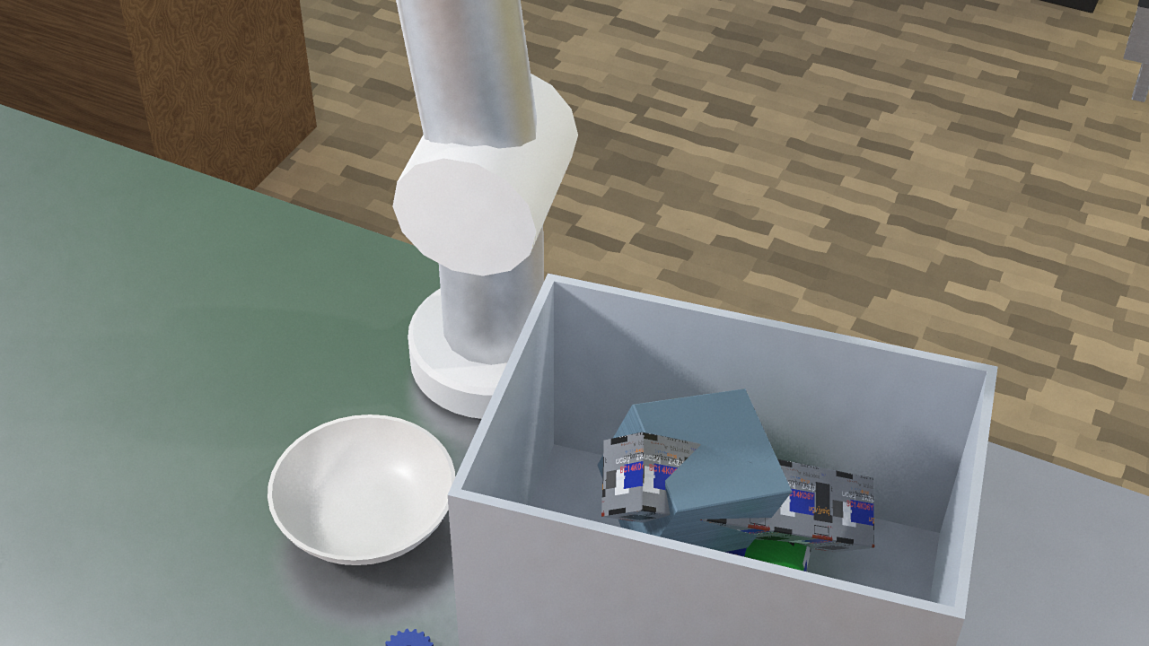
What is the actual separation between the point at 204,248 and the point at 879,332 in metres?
1.373

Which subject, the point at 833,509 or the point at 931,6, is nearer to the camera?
the point at 833,509

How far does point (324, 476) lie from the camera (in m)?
1.104

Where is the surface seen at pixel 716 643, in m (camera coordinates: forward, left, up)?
(0.913, -0.086, -0.193)

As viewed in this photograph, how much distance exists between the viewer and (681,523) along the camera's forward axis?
35.90 inches

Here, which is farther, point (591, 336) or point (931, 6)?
point (931, 6)

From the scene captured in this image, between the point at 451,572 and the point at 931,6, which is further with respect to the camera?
the point at 931,6

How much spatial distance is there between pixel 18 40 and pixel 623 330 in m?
1.612

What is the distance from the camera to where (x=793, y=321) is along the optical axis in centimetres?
242.2

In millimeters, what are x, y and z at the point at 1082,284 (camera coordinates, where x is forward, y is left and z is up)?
(2490, -833, 63)

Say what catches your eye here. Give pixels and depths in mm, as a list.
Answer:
- bowl (361, 489): 1103 mm

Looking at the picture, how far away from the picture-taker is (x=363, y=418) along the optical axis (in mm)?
1109

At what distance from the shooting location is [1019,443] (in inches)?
88.31

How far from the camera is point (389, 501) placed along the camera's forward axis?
1095 mm

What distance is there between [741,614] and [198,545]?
0.407 m

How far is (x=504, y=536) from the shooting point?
2.952 feet

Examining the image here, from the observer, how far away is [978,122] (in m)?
2.802

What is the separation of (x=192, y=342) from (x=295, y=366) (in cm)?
9.0
